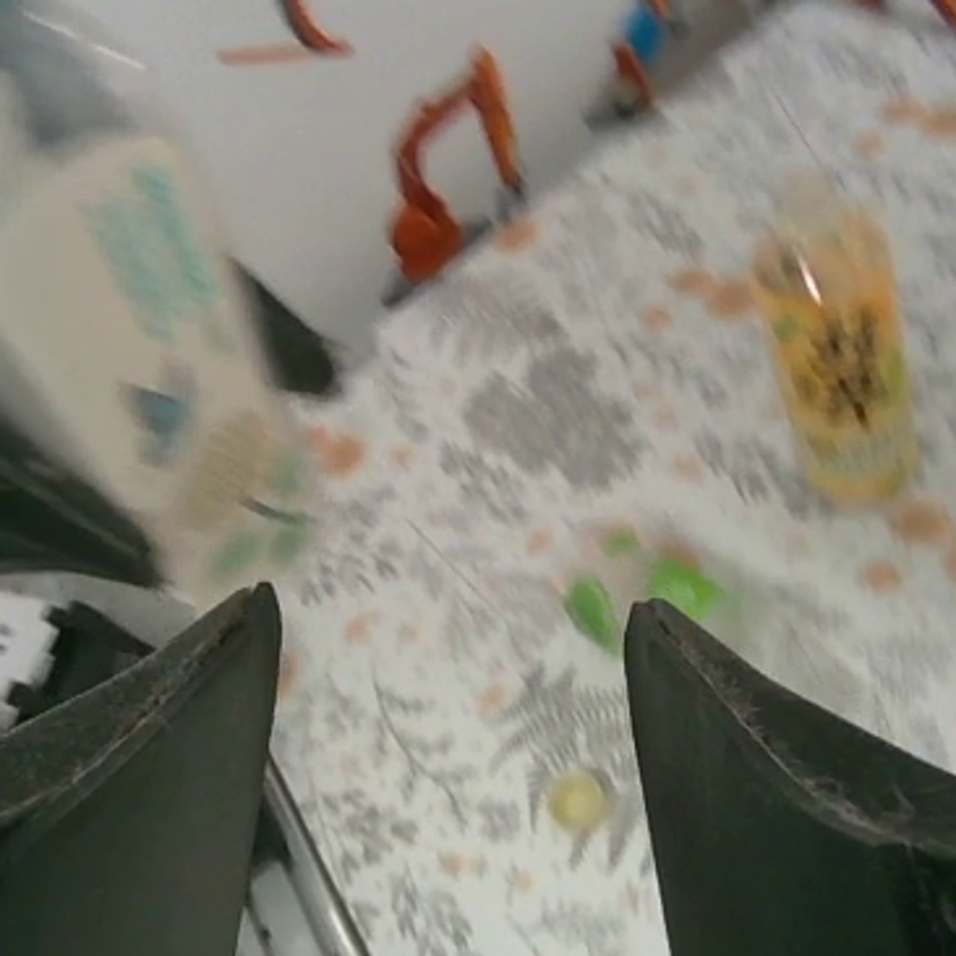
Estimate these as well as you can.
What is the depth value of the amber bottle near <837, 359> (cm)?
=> 47.5
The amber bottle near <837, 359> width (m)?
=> 0.058
